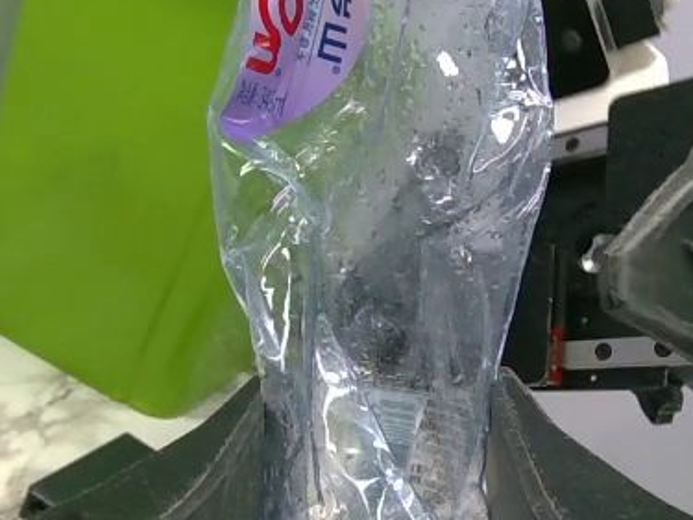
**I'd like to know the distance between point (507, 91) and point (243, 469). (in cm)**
7.7 cm.

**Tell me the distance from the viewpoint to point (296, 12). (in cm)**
13.1 cm.

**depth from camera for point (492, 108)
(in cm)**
12.7 cm.

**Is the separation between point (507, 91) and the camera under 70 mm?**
No.

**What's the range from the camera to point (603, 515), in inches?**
2.8 in.

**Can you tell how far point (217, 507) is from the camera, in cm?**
8.6 cm.

